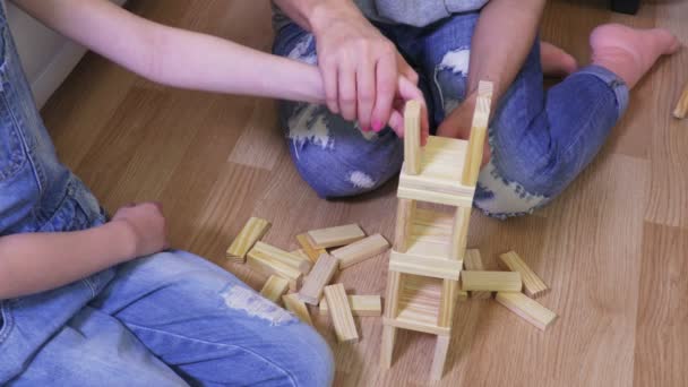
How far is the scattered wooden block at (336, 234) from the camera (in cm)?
110.5
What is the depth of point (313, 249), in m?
1.10
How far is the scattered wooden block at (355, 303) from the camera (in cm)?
102.0
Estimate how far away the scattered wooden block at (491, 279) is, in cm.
104.1
